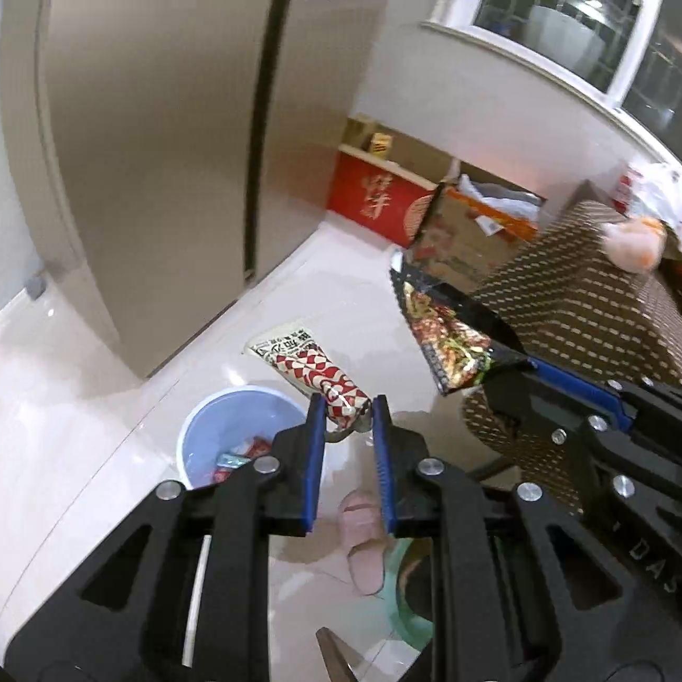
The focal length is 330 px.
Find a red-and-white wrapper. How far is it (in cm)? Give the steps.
Location: (293, 353)
Opposite edges: (298, 388), (326, 356)
Apparent size = √((326 − 298)² + (388 − 356)²) = 43 px
Physical size ≈ 1.9 cm
Depth = focal length × physical size / apparent size = 330 × 1.9 / 43 = 14.6 cm
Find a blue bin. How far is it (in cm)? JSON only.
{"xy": [235, 415], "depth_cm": 59.3}
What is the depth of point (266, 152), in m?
0.677
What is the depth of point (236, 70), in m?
0.429
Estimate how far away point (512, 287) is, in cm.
36.3
